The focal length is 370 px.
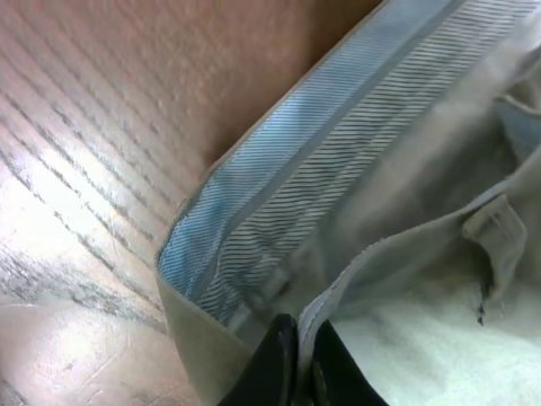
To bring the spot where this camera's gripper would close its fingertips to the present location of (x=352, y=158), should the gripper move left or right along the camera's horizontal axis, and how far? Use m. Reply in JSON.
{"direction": "right", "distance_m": 0.023}

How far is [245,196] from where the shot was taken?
0.430ft

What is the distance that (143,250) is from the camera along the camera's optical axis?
136 mm

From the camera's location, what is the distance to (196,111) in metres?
0.126

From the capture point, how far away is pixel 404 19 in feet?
0.408

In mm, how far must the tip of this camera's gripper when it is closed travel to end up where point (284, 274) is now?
43

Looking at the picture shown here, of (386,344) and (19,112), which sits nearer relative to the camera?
(19,112)

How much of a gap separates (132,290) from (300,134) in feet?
0.274

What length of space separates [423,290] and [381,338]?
0.026 metres

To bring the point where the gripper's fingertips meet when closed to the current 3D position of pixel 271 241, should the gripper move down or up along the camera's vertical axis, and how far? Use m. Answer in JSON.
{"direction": "up", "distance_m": 0.020}

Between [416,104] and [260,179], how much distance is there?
0.064m

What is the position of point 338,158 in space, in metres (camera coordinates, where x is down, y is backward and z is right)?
(-0.016, -0.132, 0.025)

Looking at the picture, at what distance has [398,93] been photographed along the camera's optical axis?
0.129 m

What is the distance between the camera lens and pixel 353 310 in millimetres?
144

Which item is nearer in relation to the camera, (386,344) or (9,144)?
(9,144)

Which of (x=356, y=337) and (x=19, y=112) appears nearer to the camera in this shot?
(x=19, y=112)

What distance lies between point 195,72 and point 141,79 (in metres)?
0.017

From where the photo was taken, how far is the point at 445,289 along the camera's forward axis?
0.146 meters

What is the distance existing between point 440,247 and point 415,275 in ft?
0.049

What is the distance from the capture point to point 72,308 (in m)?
0.137

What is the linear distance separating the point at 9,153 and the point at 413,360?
0.167 metres

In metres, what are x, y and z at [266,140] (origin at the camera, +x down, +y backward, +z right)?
(-0.022, -0.129, -0.001)

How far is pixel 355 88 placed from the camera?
0.127 metres

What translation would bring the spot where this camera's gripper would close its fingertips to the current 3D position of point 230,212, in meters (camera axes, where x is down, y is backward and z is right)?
(-0.030, -0.036, -0.021)

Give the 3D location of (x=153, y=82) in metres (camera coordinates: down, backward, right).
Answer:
(-0.039, -0.121, -0.037)
